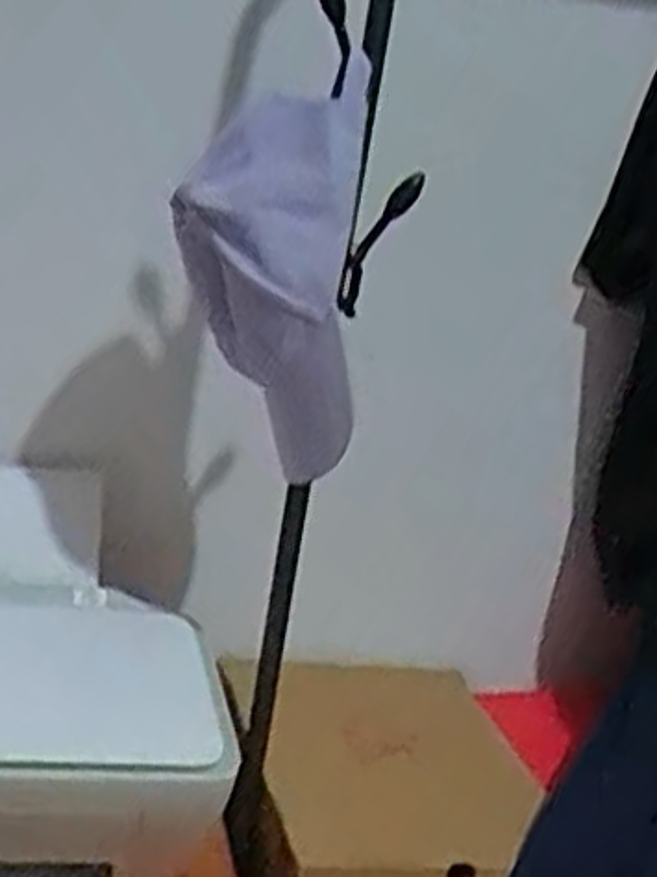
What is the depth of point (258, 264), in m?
0.870
